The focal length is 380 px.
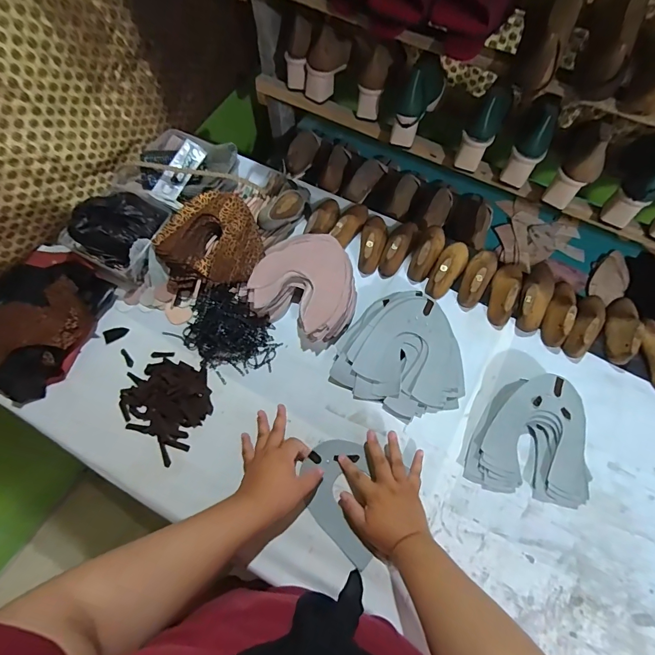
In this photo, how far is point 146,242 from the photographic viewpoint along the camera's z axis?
71.4 cm

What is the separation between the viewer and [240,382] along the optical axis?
675mm

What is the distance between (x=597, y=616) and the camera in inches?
20.83

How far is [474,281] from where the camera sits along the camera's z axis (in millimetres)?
704

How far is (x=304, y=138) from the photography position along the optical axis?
3.295 ft

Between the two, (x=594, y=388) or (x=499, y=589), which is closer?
(x=499, y=589)

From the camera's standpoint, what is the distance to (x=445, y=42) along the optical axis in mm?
600

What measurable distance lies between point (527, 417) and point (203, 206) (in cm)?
68.1

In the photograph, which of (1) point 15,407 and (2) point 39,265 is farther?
(2) point 39,265

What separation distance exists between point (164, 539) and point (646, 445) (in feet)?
2.41

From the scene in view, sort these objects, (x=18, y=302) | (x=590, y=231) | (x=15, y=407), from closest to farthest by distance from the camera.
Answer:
(x=15, y=407)
(x=18, y=302)
(x=590, y=231)

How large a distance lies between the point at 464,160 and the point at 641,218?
1.080ft

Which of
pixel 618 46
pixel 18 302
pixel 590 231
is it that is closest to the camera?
pixel 618 46

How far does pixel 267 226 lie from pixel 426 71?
39.8 cm

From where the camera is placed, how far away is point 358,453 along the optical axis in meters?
0.62

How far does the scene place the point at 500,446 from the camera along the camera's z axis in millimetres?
610

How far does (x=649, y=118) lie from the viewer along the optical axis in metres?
0.53

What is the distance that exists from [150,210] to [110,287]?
171 millimetres

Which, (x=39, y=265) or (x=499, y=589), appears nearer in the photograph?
(x=499, y=589)

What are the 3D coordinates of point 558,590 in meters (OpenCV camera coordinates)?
(0.326, 0.371, 0.543)

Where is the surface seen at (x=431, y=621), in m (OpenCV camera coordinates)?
(0.112, 0.315, 0.412)

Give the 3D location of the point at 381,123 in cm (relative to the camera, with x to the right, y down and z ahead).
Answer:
(11.2, -42.2, 79.6)

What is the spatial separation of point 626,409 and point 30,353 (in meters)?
1.01
